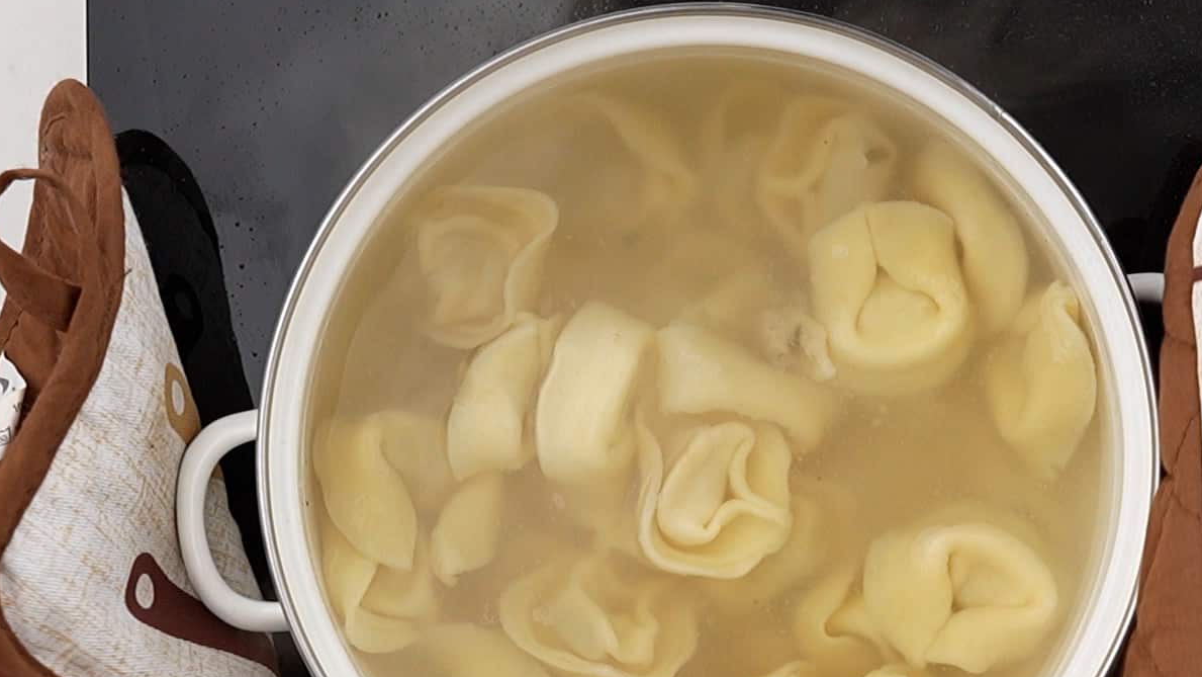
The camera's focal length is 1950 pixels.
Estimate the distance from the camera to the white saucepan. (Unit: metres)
0.441 m.
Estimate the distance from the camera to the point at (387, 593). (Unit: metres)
0.461 m.
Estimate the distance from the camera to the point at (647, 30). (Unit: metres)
0.441 m.
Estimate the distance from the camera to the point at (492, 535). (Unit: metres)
0.465 m.
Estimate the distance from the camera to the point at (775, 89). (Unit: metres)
0.464 m.
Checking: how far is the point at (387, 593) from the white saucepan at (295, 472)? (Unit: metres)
0.039 m.
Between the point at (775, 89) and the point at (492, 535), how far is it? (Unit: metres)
0.126 m.
